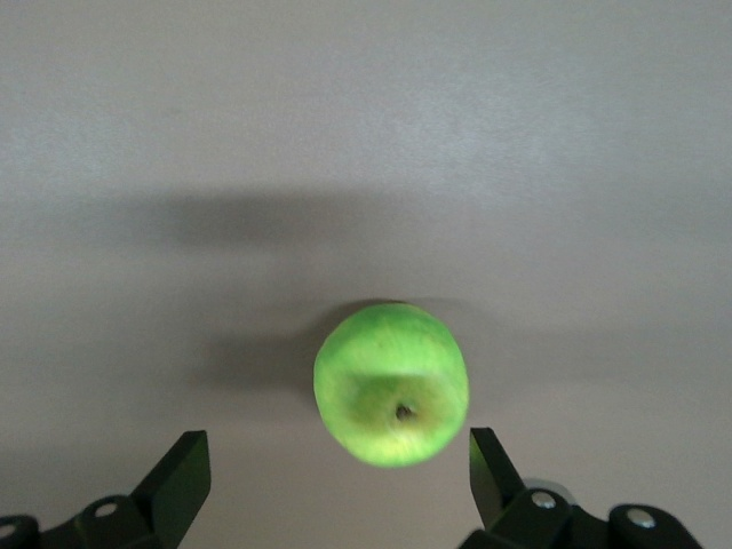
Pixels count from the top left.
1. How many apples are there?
There is one apple.
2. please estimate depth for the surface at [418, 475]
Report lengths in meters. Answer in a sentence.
The camera sees the surface at [418, 475] at a depth of 0.281 meters.
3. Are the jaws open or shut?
The jaws are open.
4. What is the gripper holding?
The gripper isn't holding anything.
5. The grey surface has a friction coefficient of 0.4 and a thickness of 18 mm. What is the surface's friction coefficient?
It is 0.4.
